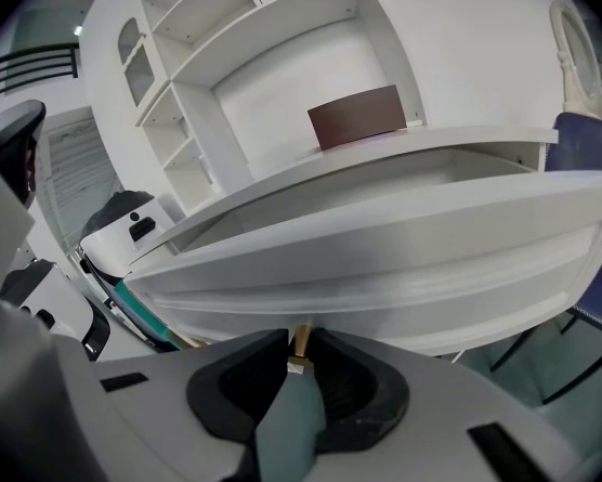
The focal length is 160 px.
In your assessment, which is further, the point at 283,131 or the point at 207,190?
the point at 207,190

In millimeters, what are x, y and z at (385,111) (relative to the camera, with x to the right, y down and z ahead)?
(171, -267, 262)

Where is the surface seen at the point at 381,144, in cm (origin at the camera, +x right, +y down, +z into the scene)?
(6.3, -7.7, 11.1)

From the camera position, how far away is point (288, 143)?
64.2 centimetres

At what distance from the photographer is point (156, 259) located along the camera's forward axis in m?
0.300

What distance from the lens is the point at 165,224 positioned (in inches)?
31.40

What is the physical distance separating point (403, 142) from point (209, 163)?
60.4 centimetres

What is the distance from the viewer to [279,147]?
65.9cm

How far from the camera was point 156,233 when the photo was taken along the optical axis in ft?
2.395

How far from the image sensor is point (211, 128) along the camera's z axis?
1.730 ft

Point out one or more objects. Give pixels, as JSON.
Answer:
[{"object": "small brass knob", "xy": [301, 343]}]

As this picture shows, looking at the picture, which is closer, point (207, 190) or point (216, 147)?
point (216, 147)

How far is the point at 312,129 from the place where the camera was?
593 mm

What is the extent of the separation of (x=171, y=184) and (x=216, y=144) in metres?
0.271

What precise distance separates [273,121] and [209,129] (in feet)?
0.849

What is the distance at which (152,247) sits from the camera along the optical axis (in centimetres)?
26.9

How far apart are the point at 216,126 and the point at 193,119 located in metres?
0.116

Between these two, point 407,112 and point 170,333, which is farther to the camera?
point 170,333
